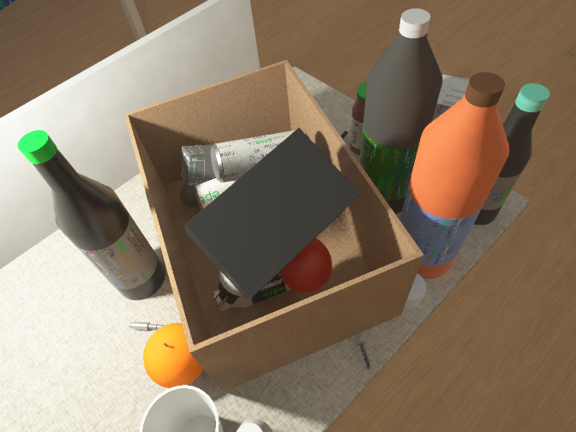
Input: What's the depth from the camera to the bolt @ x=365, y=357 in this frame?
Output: 560 mm
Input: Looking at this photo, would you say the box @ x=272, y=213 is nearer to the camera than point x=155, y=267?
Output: yes
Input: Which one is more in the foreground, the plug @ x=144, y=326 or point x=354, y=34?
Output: the plug @ x=144, y=326
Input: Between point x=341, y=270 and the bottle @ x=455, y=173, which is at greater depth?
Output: point x=341, y=270
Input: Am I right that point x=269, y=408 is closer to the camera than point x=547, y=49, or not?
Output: yes
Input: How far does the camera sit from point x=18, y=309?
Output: 643 mm
